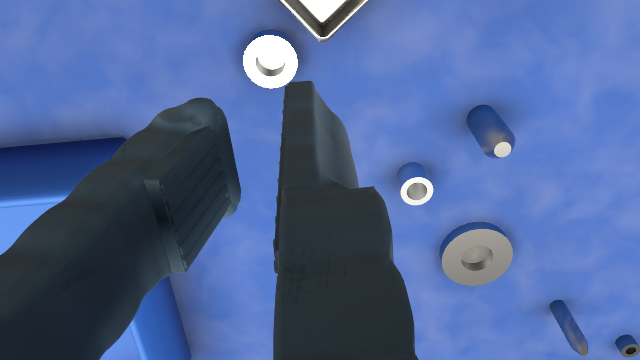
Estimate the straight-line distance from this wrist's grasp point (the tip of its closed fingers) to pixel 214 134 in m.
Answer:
0.033

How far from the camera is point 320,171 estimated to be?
0.132 m

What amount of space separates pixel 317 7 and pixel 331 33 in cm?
3.5

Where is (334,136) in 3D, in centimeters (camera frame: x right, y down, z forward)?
(0.4, -1.3, 16.5)

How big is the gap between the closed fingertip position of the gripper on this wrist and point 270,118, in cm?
28.3

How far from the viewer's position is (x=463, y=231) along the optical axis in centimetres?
52.0

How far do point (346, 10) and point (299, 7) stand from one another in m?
0.035

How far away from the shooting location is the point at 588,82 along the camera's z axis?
46.1 cm

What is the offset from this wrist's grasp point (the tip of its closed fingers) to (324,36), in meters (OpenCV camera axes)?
(0.014, -0.088, 0.212)

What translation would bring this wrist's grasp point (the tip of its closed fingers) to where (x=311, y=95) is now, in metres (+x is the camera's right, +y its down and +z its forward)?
(0.008, -0.009, -0.022)

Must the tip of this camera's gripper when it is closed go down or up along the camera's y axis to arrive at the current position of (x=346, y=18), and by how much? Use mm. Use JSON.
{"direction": "up", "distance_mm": 99}

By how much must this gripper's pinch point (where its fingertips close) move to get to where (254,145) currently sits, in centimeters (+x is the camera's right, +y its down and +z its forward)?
(-4.6, -1.3, 29.2)

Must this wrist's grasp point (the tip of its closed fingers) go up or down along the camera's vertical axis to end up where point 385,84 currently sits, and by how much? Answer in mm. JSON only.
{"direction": "up", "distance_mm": 62}

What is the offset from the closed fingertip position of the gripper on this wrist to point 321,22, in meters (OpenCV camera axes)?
(0.012, -0.105, 0.236)

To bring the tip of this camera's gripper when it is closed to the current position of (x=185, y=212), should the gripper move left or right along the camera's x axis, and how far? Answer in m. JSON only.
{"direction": "left", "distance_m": 0.027}

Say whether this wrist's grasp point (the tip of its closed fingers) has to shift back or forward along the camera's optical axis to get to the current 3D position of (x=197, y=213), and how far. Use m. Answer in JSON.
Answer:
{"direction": "back", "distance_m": 0.034}

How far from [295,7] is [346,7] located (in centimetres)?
4.0

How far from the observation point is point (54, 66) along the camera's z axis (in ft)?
1.467

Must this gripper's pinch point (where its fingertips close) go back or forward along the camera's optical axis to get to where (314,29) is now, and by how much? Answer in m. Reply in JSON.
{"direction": "forward", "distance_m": 0.210}

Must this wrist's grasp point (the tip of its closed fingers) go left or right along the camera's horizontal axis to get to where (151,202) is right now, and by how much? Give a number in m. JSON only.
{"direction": "left", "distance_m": 0.033}
